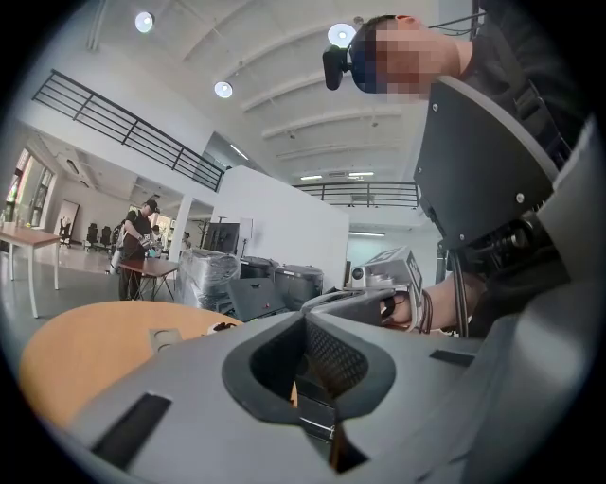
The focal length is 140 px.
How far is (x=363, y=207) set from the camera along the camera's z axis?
4.21 metres

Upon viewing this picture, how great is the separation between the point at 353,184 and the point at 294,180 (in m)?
4.92

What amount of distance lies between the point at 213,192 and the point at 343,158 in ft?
20.18

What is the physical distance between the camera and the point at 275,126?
531.7 cm

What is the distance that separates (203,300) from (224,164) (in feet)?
25.96

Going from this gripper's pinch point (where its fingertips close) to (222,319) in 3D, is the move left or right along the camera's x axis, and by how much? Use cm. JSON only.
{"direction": "left", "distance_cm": 56.5}

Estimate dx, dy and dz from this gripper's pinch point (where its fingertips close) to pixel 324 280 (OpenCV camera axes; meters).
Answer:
(0.399, 0.718, 2.565)

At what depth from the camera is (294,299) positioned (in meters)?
1.80

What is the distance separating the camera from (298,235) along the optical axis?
304.6cm

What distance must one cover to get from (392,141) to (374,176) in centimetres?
219.8

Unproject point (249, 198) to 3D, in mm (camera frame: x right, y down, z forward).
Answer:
(-1544, -1226, 3870)

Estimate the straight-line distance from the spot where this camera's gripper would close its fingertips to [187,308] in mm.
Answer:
1173

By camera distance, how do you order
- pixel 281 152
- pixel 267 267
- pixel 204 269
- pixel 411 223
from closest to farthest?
pixel 204 269 < pixel 267 267 < pixel 411 223 < pixel 281 152

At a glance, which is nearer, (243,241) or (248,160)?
(243,241)

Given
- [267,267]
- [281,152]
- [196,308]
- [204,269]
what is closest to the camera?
[196,308]

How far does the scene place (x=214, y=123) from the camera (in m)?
3.90

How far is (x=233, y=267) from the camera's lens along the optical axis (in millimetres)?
1648

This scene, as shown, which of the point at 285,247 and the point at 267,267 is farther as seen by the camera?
the point at 285,247

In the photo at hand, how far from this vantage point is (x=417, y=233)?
15.267 ft

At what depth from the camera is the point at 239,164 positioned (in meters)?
7.08

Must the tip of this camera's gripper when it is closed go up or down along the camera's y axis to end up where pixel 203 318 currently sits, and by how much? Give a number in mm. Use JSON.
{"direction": "down", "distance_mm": 462}

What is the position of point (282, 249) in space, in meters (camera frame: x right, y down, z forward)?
(-0.456, 0.192, 3.133)

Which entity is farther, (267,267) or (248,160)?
(248,160)

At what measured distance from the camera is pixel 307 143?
19.797 ft

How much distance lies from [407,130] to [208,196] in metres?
7.51

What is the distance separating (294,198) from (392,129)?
5.20 meters

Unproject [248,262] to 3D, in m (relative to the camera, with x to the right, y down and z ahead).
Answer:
(-0.871, 0.350, 2.175)
